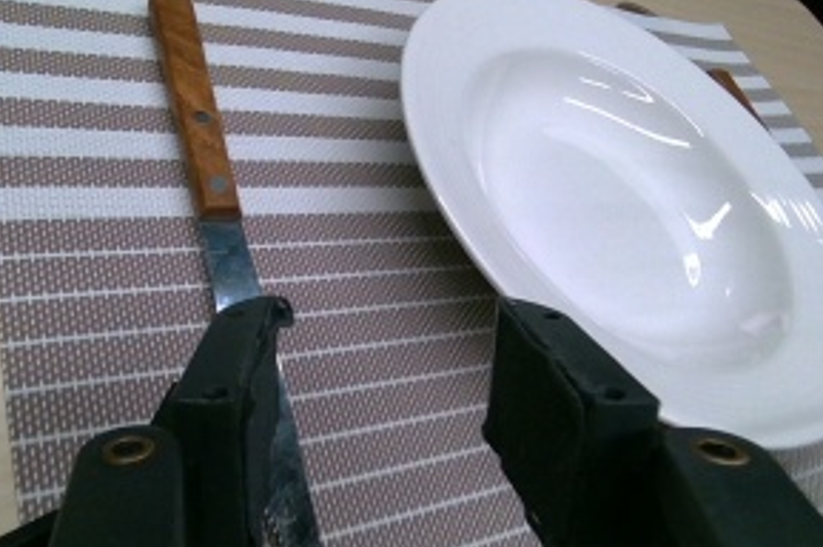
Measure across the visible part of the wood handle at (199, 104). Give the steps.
Actual span ≈ 1.5 cm
Edges: (171, 111), (216, 100)
Span in pixels = √((216 - 171)² + (111 - 100)²) = 46 px
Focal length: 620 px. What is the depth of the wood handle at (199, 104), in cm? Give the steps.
Depth = focal length × actual span / span in pixels = 620 × 1.5 / 46 = 20.2 cm
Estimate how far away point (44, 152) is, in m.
0.183
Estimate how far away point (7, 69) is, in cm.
19.2
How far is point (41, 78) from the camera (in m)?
0.195
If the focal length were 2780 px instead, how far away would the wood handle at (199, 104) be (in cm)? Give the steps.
Depth = focal length × actual span / span in pixels = 2780 × 1.5 / 46 = 90.7 cm
